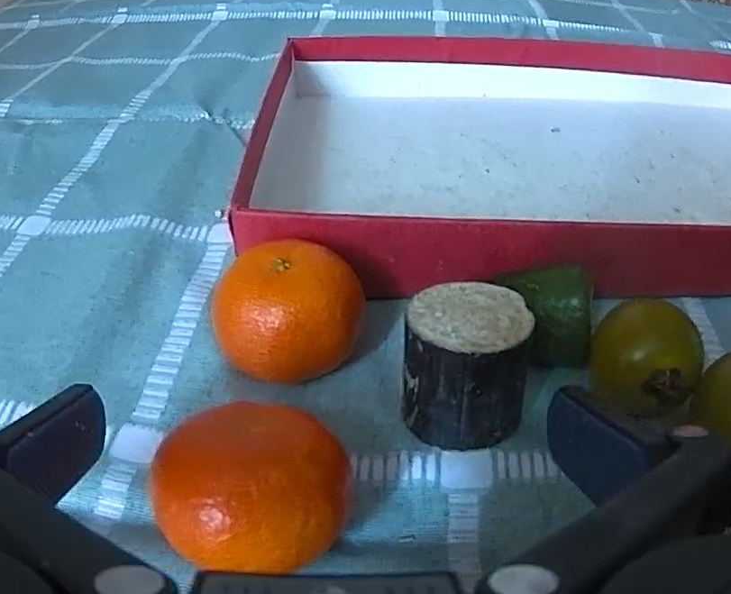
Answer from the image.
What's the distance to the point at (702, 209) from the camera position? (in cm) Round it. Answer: about 28 cm
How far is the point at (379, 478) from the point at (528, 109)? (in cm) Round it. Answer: about 25 cm
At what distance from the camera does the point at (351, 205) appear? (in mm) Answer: about 275 mm
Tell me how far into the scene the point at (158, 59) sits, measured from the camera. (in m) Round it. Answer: about 0.43 m
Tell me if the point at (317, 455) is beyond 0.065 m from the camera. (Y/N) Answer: Y
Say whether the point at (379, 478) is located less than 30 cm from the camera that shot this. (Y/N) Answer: Y
